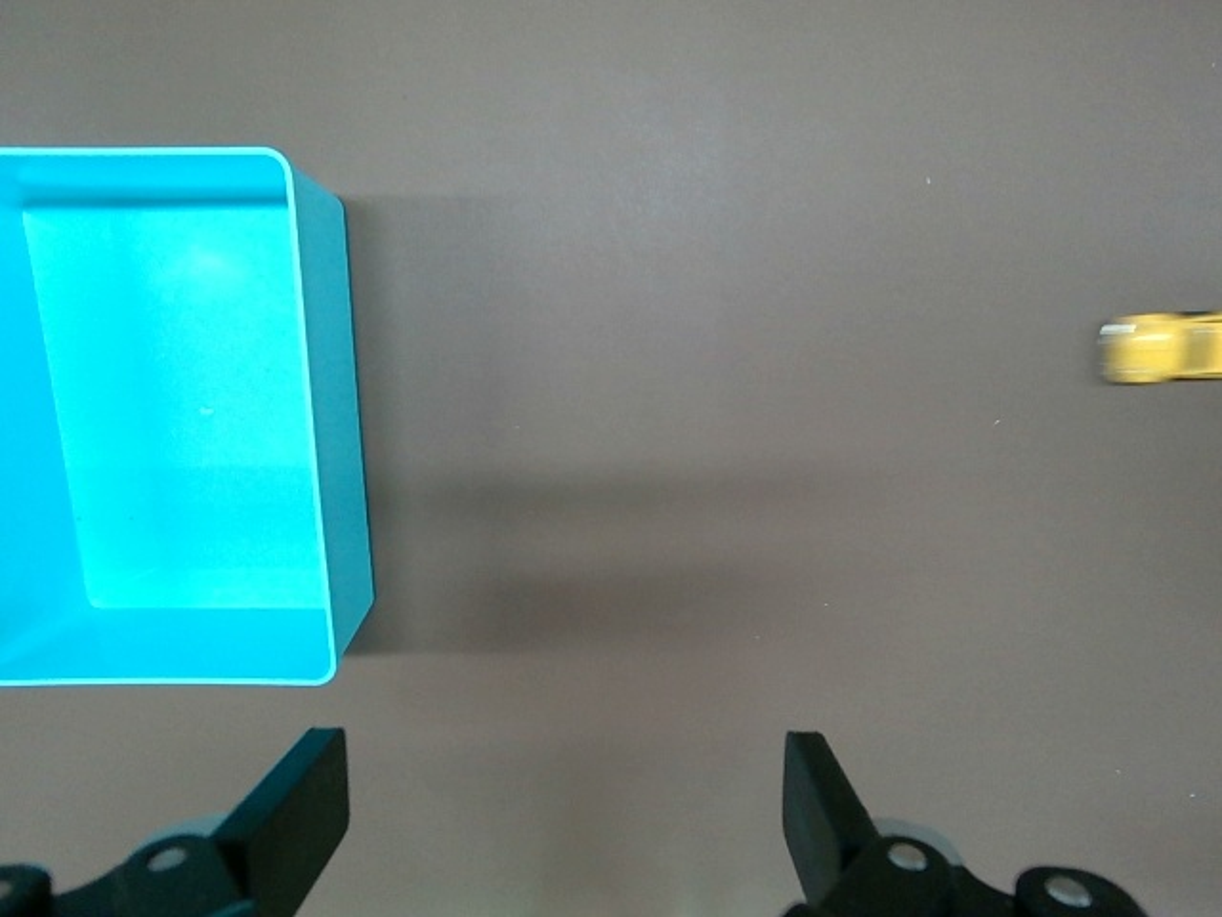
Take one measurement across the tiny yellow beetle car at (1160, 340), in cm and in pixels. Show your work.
Actual size: about 4.6 cm
Opposite edges: (1160, 313), (1162, 380)
Apparent size = sqrt((1162 - 1160)^2 + (380 - 313)^2) = 67 px
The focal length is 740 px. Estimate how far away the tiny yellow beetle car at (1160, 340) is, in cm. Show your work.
Depth = focal length * actual size / apparent size = 740 * 4.6 / 67 = 50.8 cm
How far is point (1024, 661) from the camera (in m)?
0.57
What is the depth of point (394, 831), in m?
0.61
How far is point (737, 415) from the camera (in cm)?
53.0
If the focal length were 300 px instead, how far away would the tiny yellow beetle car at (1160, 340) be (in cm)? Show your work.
Depth = focal length * actual size / apparent size = 300 * 4.6 / 67 = 20.6 cm
